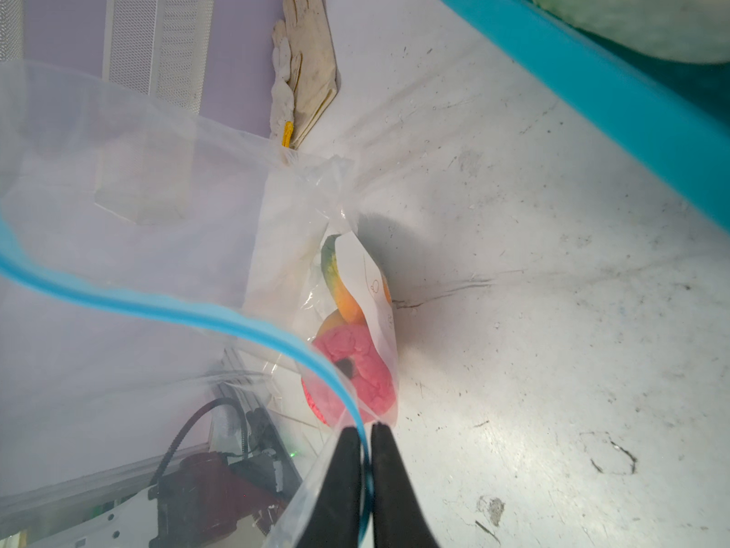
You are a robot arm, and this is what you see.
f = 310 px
**Question:** depth from camera for the pale glove at pixel <309, 71>
Tell me briefly.
**Answer:** Its depth is about 43.1 cm.

**Question:** From this vantage point, how far off is pixel <430, 130>? Tell me briefly.
**Answer:** Somewhere near 26.6 cm.

**Question:** I need to know which is nearer the camera, pixel <595, 150> or pixel <685, 113>. Tell me briefly.
**Answer:** Pixel <685, 113>.

**Question:** How far is pixel <715, 262> from me, looking through this camera? Tell me briefly.
**Answer:** I'd say 14.0 cm.

**Question:** Depth comparison between pixel <213, 91> and pixel <322, 49>: which is farther? Tell me briefly.
**Answer:** It's pixel <213, 91>.

**Question:** Tell me the distance from the camera to pixel <459, 267>. Tell me briefly.
**Answer:** I'd say 23.9 cm.

